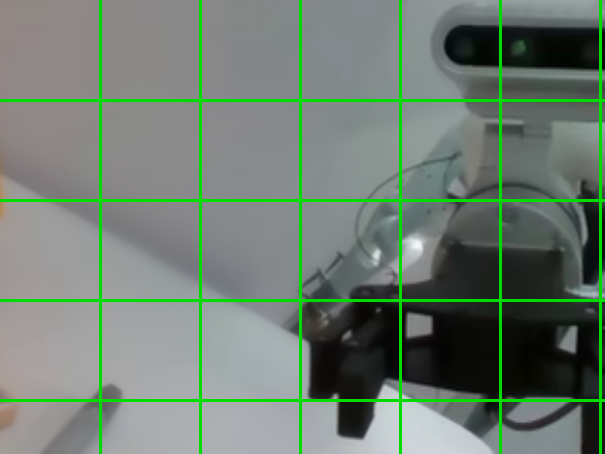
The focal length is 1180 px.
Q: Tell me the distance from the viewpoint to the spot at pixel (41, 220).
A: 0.798 meters.
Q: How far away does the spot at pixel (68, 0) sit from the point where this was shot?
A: 0.845 meters.
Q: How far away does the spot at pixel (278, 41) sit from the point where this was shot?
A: 0.844 meters.
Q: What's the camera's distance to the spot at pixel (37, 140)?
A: 0.869 meters.
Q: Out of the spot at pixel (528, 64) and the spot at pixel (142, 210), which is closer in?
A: The spot at pixel (528, 64).
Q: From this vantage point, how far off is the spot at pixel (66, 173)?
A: 0.874 meters.
